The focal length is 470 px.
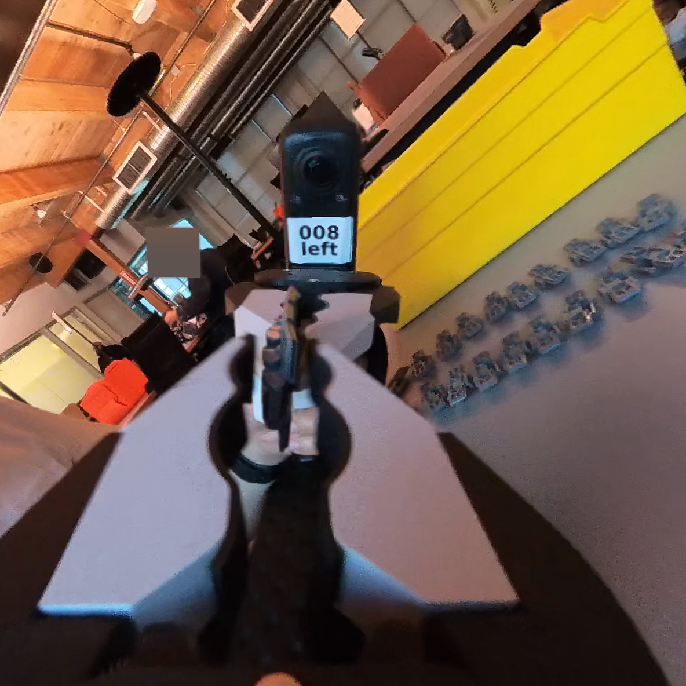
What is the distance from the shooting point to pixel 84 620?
0.182ft

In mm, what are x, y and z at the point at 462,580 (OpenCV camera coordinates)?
(16, 34, 67)

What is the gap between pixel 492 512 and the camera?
0.079 metres

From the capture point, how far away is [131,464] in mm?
81

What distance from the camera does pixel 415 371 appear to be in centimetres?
36.3

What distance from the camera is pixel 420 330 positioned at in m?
0.431

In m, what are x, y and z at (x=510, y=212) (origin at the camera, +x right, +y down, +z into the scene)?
(0.131, -0.103, 0.410)

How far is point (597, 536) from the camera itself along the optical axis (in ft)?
0.577

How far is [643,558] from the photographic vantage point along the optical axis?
6.31 inches

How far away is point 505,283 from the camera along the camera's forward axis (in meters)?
0.382

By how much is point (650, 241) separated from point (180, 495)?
30.3 centimetres

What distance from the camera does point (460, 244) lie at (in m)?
0.421

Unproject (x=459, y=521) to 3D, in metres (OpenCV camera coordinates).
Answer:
(0.018, 0.029, 0.076)
